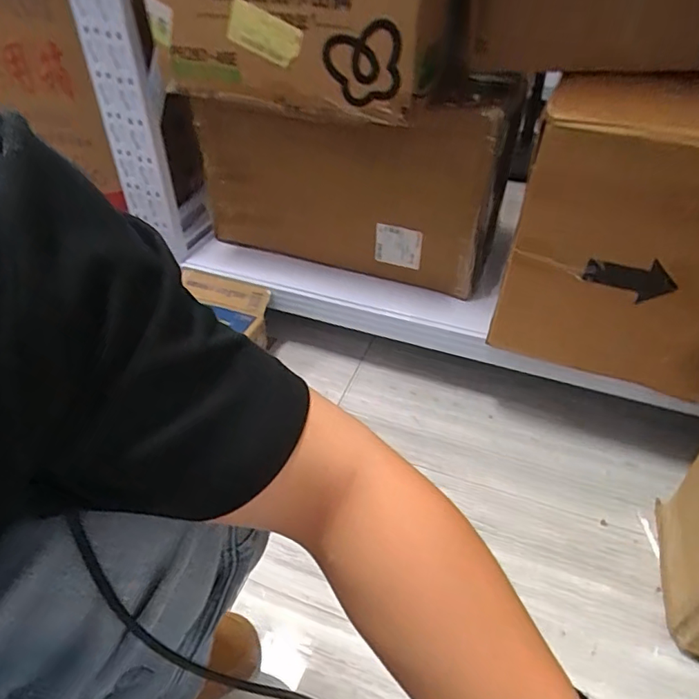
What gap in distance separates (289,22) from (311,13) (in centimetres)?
2.9

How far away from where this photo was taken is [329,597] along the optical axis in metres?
0.637

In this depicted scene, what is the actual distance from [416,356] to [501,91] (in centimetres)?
46.9

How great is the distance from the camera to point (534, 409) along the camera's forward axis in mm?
885

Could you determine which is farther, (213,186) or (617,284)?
(213,186)

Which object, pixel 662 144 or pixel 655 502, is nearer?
pixel 662 144

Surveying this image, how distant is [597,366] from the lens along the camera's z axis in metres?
0.731

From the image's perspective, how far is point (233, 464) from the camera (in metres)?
0.228

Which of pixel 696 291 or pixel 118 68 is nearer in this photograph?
pixel 696 291

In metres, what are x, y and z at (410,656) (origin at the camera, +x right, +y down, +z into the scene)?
(0.029, 0.146, 0.243)

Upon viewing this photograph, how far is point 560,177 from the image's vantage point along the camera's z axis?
2.446ft

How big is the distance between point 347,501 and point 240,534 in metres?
0.100

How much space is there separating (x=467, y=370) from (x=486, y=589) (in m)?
0.705

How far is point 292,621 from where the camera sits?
61.9 cm

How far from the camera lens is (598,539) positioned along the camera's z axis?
703mm

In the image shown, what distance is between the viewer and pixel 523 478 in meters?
0.774

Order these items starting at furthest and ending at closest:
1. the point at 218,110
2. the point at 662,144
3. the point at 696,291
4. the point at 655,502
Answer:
the point at 218,110 > the point at 655,502 > the point at 696,291 > the point at 662,144

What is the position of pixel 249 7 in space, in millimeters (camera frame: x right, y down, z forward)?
(-124, -425, 636)

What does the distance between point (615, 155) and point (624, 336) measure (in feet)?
0.764

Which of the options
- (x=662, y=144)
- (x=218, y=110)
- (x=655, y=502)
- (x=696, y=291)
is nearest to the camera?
(x=662, y=144)

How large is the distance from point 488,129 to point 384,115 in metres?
0.161

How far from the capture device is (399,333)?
86.9 cm

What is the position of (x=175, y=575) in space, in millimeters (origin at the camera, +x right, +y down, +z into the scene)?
(-95, 124, 279)
